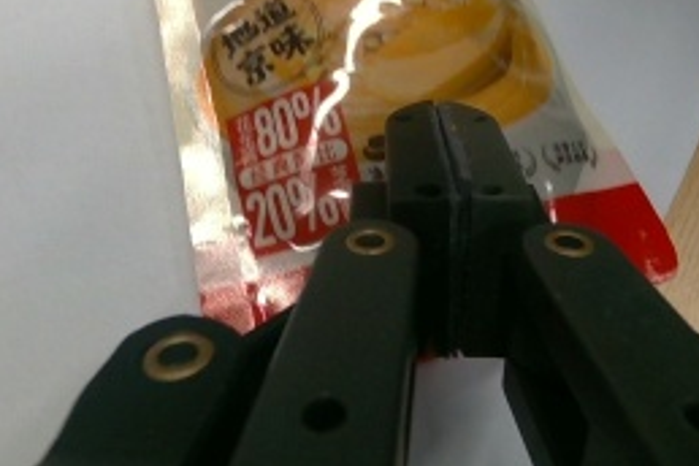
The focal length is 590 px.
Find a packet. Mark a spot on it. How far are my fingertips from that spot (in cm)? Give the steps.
Where the fingertips would meet: at (448, 178), depth ≈ 11.2 cm
Packet: at (345, 9), depth ≈ 12.5 cm
Forward = object depth - fingertip depth = 12.5 - 11.2 = 1.3 cm
Right of the fingertips ≈ -2.1 cm
Down from the fingertips ≈ -3.6 cm
Straight-line distance = √(forward² + right² + down²) = √(1.3² + (-2.1)² + (-3.6)²) = 4.4 cm
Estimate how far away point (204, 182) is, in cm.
12.0
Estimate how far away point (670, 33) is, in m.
0.163
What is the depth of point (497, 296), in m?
0.082
